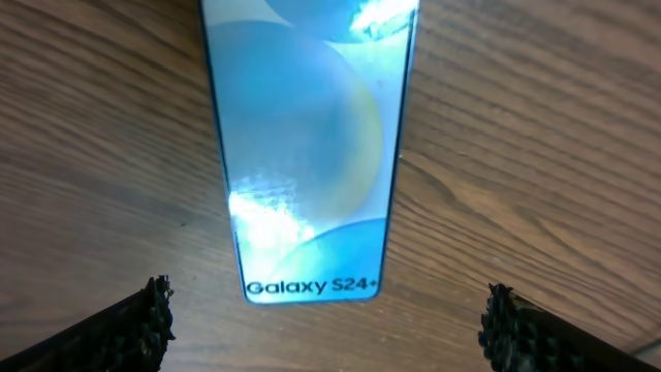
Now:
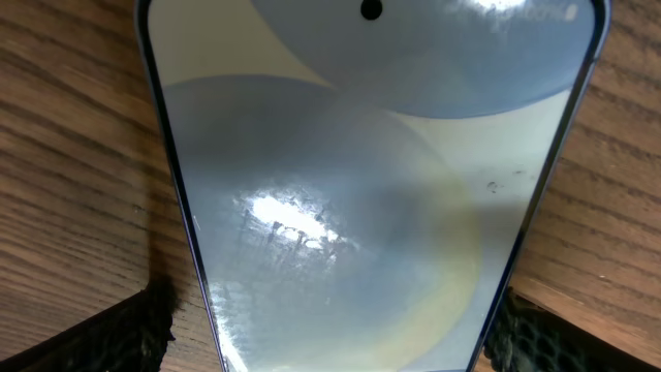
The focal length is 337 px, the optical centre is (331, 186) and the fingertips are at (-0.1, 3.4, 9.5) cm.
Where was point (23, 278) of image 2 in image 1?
[103, 163]
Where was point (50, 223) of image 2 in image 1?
[125, 121]
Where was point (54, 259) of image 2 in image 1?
[126, 149]
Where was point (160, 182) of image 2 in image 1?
[195, 91]
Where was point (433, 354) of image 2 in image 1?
[366, 205]
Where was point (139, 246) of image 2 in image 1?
[179, 137]
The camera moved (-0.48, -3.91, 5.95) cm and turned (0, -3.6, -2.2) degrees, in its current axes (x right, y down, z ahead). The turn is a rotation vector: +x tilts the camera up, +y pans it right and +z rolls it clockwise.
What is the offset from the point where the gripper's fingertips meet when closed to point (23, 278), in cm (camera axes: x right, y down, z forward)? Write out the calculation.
In image 1: (103, 163)
Lens distortion: small
With the camera's turn undone = (103, 163) rotated by (0, 3.6, 2.2) degrees = (134, 156)
Parallax in y = 156 - 278 = -122 px
Pixels from centre = 156 - 186 = -30 px
Depth = (focal length * move down - pixels from centre * move ahead) / parallax = (337 * (-3.91) - (-30) * 5.95) / (-122) = (-1317.67 - (-178.5)) / (-122) = -1139.17 / (-122) = 9.3 cm
Right of the camera ~ -8.7 cm
Down from the camera ~ 2.6 cm
From the fingertips = (right, down, depth) - fingertips = (-8.7, 2.6, 9.3) - (-0.1, 3.4, 9.5) = (-8.6, -0.8, -0.2) cm
Between the fingers? no
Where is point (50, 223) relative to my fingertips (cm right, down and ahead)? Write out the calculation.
In image 1: (125, 121)
Lens distortion: small
With the camera's turn undone = (125, 121) rotated by (0, 3.6, 2.2) degrees = (156, 116)
Parallax in y = 116 - 223 = -107 px
Pixels from centre = 116 - 186 = -70 px
Depth = (focal length * move down - pixels from centre * move ahead) / parallax = (337 * (-3.91) - (-70) * 5.95) / (-107) = (-1317.67 - (-416.5)) / (-107) = -901.17 / (-107) = 8.4 cm
Right of the camera ~ -7.2 cm
Down from the camera ~ 0.9 cm
From the fingertips = (right, down, depth) - fingertips = (-7.2, 0.9, 8.4) - (-0.1, 3.4, 9.5) = (-7.1, -2.5, -1.1) cm
Between the fingers? no
